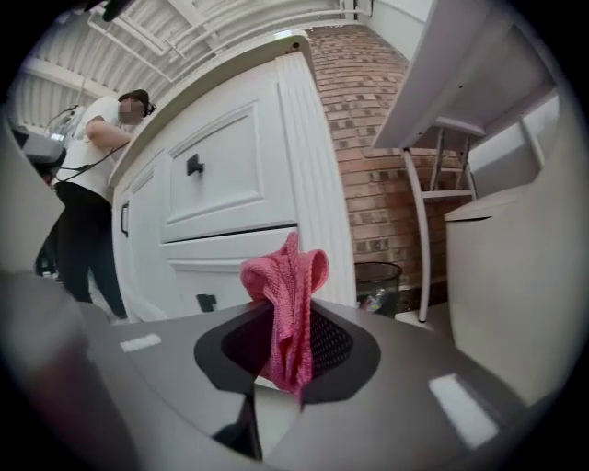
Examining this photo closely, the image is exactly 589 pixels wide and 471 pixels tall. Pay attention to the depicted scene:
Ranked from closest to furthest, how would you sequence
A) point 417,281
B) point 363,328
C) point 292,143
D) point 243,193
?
point 363,328 < point 292,143 < point 243,193 < point 417,281

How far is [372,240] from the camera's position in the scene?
56.8 centimetres

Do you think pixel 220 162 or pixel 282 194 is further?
pixel 220 162

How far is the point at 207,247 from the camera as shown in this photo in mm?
186

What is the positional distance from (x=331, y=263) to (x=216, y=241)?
0.505 ft

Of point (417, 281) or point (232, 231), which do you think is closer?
point (232, 231)

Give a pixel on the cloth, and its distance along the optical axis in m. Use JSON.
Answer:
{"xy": [282, 275], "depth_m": 0.091}

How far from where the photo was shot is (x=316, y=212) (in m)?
0.145

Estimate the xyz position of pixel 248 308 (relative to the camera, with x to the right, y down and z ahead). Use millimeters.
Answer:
(-31, 51, 83)

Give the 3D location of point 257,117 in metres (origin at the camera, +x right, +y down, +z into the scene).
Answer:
(-0.053, -0.165, 0.163)

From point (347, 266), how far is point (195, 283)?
9.41 inches

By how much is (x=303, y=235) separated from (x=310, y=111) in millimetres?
157

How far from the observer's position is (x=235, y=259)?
0.566ft

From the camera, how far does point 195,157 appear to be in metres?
0.175

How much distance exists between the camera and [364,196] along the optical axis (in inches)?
22.43

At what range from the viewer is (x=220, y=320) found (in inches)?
2.51

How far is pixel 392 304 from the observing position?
0.430 m

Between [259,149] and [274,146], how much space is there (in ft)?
0.068
